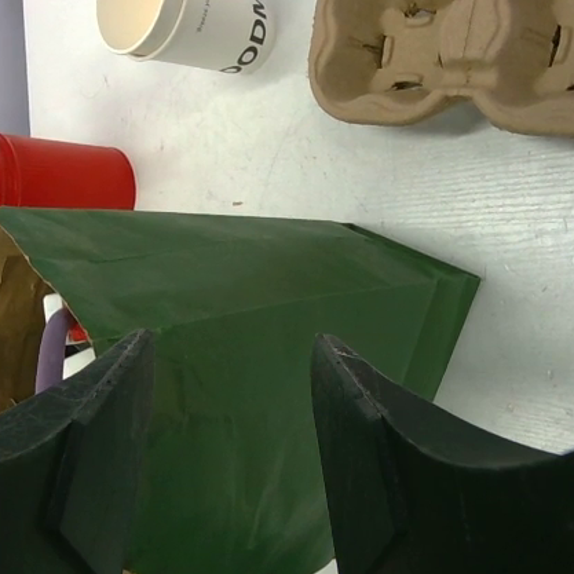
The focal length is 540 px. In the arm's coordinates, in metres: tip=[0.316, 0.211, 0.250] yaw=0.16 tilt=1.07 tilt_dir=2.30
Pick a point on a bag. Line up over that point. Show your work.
Bag: at (236, 295)
Spot straight below the gripper: (521, 297)
Error right in the image ≈ -0.044 m
Error up in the image ≈ 0.009 m
Image right, in the arm's axes = (cos(yaw), sin(yaw)) = (cos(0.16), sin(0.16)) = (0.987, 0.159)
Image up, in the arm's axes = (-sin(yaw), cos(yaw)) = (-0.159, 0.987)
Move = error right · image right + error up · image up = -0.044 · (0.987, 0.159) + 0.009 · (-0.159, 0.987) = (-0.045, 0.002) m
New position = tip + move = (0.316, 0.211) + (-0.045, 0.002) = (0.271, 0.213) m
Distance to move = √((-0.045)² + 0.002²) = 0.045 m
Lined up already (within 0.02 m)? 0.045 ≥ 0.02, so no
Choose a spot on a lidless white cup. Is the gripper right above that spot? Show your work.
Lidless white cup: at (168, 8)
Spot straight below the gripper: (521, 297)
Error right in the image ≈ -0.185 m
Error up in the image ≈ 0.189 m
Image right, in the arm's axes = (cos(yaw), sin(yaw)) = (cos(0.16), sin(0.16)) = (0.987, 0.159)
Image up, in the arm's axes = (-sin(yaw), cos(yaw)) = (-0.159, 0.987)
Move = error right · image right + error up · image up = -0.185 · (0.987, 0.159) + 0.189 · (-0.159, 0.987) = (-0.213, 0.157) m
New position = tip + move = (0.316, 0.211) + (-0.213, 0.157) = (0.103, 0.368) m
Distance to move = √((-0.213)² + 0.157²) = 0.265 m
Lined up (within 0.02 m)? 0.265 ≥ 0.02, so no
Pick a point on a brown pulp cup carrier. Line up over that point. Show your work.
Brown pulp cup carrier: at (560, 40)
Spot straight below the gripper: (521, 297)
Error right in the image ≈ 0.022 m
Error up in the image ≈ 0.144 m
Image right, in the arm's axes = (cos(yaw), sin(yaw)) = (cos(0.16), sin(0.16)) = (0.987, 0.159)
Image up, in the arm's axes = (-sin(yaw), cos(yaw)) = (-0.159, 0.987)
Move = error right · image right + error up · image up = 0.022 · (0.987, 0.159) + 0.144 · (-0.159, 0.987) = (-0.001, 0.146) m
New position = tip + move = (0.316, 0.211) + (-0.001, 0.146) = (0.315, 0.357) m
Distance to move = √((-0.001)² + 0.146²) = 0.146 m
Lined up already (within 0.02 m)? 0.146 ≥ 0.02, so no
